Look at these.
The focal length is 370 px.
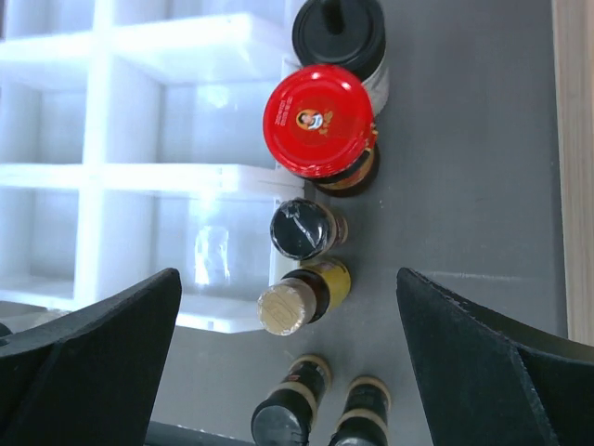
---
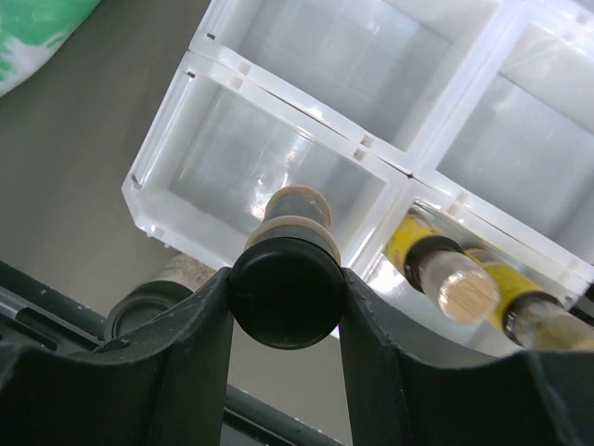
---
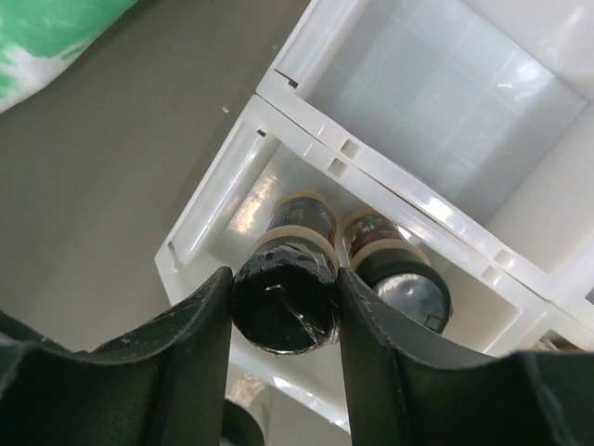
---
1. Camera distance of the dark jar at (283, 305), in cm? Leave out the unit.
13
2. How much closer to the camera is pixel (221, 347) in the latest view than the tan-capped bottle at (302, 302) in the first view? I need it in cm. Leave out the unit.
8
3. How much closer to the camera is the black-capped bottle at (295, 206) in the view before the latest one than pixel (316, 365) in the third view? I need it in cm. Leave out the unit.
4
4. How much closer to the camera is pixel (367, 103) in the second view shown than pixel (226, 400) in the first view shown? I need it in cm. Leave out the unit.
7
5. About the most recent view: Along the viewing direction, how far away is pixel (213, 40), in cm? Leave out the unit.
22
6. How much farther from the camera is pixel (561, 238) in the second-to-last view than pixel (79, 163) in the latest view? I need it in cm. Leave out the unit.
6
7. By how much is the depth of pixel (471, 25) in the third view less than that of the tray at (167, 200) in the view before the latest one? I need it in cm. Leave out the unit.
9
